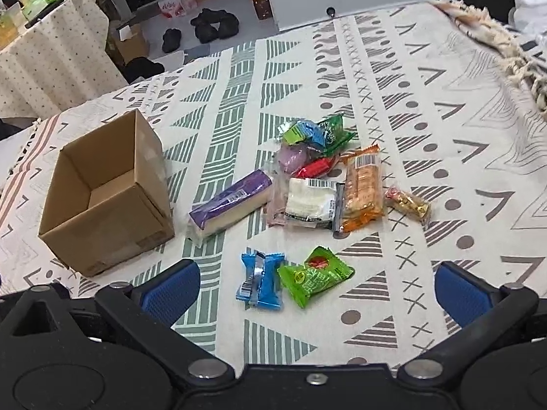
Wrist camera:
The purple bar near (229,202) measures 0.04 m across.
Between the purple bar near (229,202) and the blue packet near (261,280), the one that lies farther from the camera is the purple bar.
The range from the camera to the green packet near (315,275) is 0.34 m.
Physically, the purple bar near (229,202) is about 0.11 m in length.
